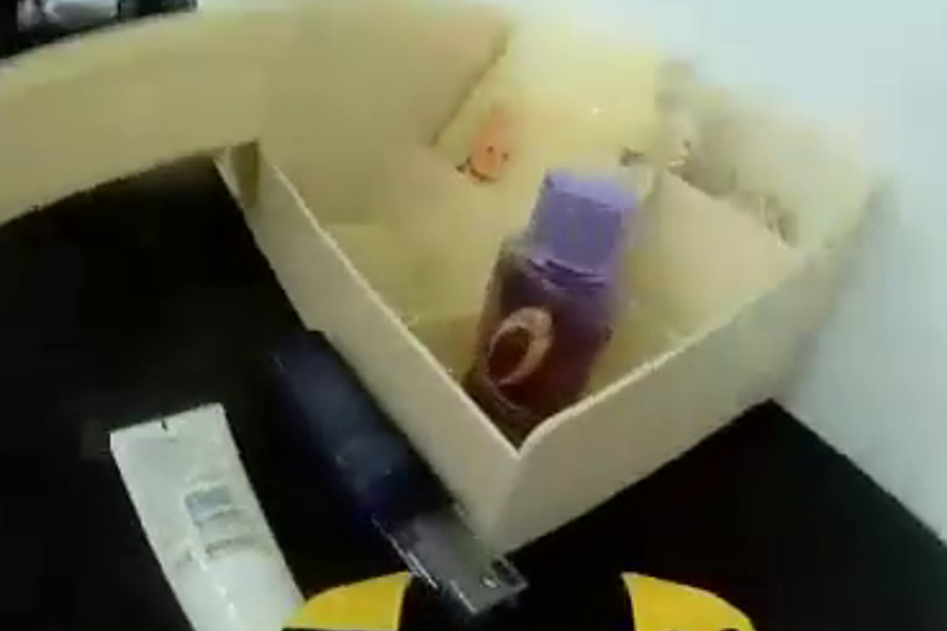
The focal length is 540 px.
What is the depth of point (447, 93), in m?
0.29
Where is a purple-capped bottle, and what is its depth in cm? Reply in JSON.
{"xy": [550, 298], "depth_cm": 14.3}
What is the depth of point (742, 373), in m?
0.22
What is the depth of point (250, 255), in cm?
26.1
